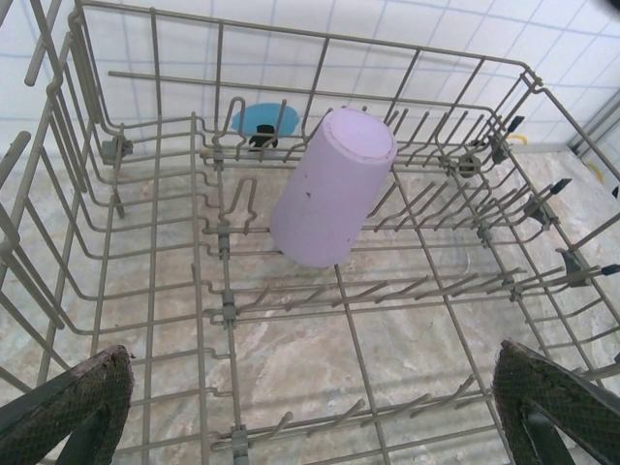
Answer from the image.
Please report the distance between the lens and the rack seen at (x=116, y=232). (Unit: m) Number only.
0.385
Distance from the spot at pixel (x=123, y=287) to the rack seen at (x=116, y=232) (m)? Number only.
0.064
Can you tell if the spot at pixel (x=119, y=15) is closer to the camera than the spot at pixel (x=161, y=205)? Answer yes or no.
yes
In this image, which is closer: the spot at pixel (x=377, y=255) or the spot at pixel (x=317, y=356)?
spot at pixel (x=317, y=356)
